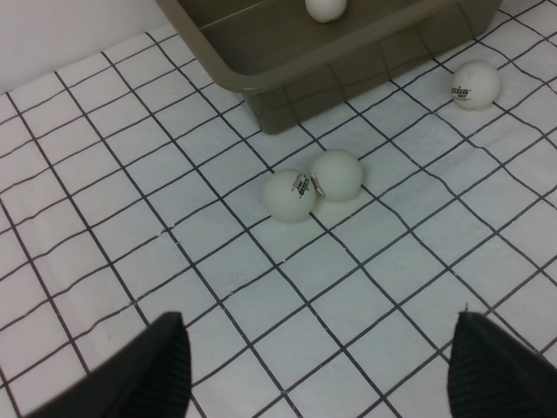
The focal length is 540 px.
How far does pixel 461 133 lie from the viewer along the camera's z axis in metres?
0.447

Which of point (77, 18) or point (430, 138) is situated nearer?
point (430, 138)

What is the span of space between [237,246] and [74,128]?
20.1 cm

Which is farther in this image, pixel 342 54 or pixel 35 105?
pixel 35 105

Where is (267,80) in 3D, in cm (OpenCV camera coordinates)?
(-0.8, -8.9, 37.6)

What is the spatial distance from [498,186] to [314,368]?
202 mm

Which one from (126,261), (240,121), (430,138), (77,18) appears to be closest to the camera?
(126,261)

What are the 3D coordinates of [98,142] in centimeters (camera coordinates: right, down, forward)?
(-15.7, -5.8, 48.3)

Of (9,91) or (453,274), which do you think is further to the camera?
(9,91)

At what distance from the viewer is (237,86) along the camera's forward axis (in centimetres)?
37.4

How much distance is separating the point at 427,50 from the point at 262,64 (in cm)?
15.3

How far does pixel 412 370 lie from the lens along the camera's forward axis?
34.1 centimetres

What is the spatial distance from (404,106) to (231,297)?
8.94 inches

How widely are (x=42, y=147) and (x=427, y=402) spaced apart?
1.240 ft

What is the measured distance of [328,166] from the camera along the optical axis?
0.404 m

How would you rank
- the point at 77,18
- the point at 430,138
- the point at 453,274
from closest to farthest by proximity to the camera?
the point at 453,274
the point at 430,138
the point at 77,18

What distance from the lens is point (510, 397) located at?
0.284 feet

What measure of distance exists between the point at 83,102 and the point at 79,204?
118mm

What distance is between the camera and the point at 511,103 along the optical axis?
460 mm

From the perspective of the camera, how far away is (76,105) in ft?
1.679

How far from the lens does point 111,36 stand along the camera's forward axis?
1.788ft

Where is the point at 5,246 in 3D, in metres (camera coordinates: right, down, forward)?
(-0.210, 0.029, 0.430)

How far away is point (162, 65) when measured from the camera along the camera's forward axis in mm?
532
